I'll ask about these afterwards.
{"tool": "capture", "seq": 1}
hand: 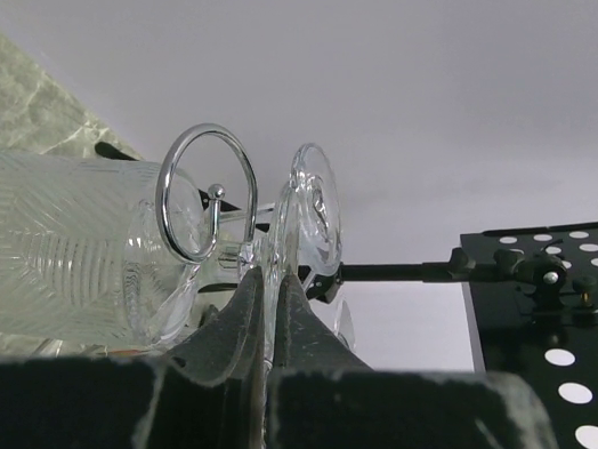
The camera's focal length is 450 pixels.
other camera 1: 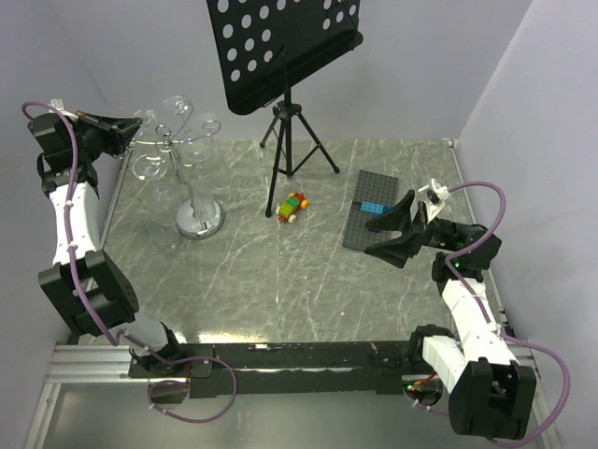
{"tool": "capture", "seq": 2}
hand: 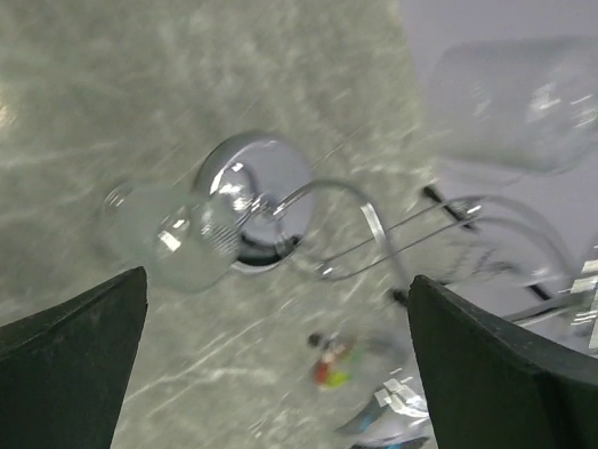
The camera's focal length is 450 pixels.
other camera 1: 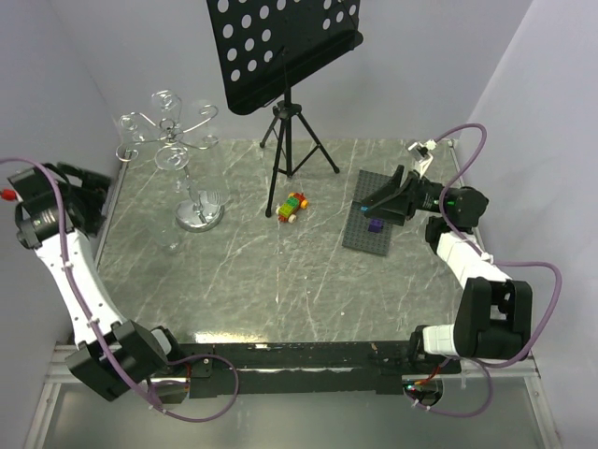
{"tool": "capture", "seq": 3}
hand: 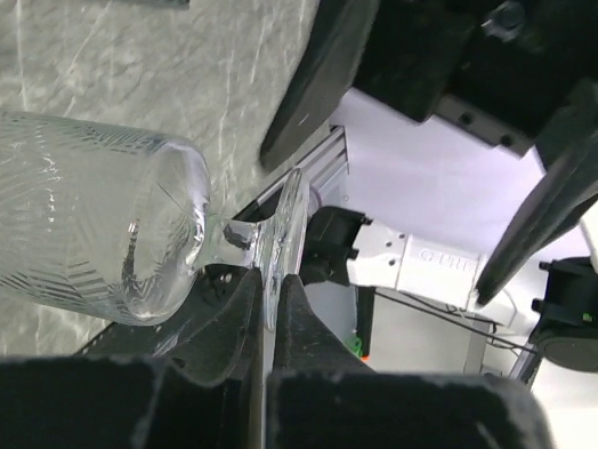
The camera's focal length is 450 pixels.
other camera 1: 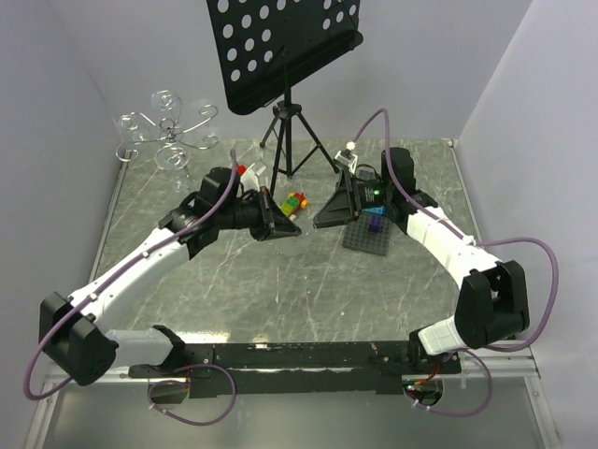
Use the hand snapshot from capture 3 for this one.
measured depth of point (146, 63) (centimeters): 39.8
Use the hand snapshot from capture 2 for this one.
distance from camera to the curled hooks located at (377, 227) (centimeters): 62.1
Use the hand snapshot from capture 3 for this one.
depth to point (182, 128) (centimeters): 44.8
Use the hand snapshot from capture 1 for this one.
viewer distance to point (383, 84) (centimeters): 50.4
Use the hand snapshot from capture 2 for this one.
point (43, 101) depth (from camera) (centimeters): 32.0
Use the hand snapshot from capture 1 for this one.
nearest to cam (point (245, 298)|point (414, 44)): point (245, 298)
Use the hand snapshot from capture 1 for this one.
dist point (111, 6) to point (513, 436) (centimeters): 48.3
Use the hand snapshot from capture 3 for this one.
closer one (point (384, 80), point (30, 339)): point (384, 80)
